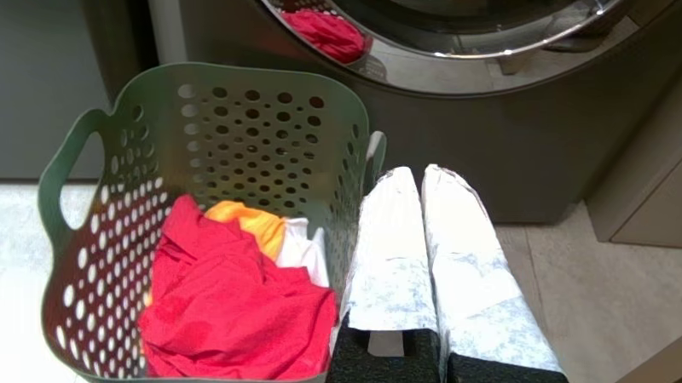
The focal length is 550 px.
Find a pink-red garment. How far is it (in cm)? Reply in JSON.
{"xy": [335, 37], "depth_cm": 62.9}
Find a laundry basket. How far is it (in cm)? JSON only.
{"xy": [218, 133], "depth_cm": 71.4}
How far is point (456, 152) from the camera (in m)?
0.789
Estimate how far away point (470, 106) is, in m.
0.715
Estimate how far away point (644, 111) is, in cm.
76.0
